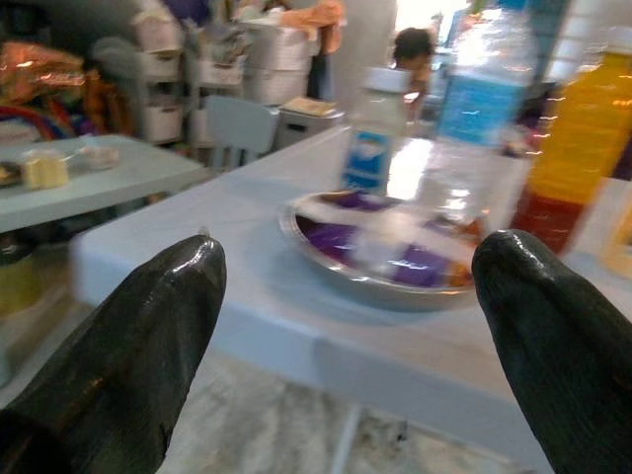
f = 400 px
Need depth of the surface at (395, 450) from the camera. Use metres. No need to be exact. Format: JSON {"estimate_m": 1.00}
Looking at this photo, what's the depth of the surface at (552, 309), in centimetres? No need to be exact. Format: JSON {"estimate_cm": 7}
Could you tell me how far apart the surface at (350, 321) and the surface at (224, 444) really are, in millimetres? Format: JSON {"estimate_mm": 873}
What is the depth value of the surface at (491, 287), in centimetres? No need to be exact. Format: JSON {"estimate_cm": 9}
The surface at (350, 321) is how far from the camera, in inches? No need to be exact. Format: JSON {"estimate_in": 10}
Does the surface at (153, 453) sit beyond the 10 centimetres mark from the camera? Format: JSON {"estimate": false}
